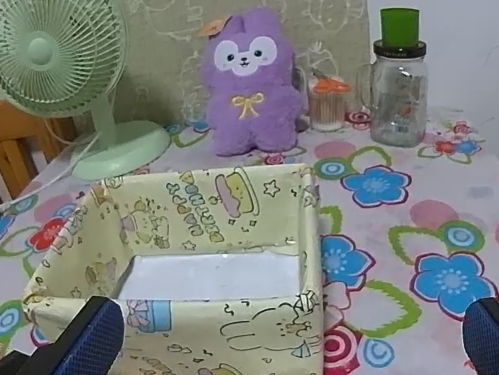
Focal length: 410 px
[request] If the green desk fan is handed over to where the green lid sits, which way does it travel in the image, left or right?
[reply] right
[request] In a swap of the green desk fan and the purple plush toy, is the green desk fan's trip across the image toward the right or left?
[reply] right
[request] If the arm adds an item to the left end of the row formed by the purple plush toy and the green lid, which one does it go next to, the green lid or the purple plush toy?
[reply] the purple plush toy
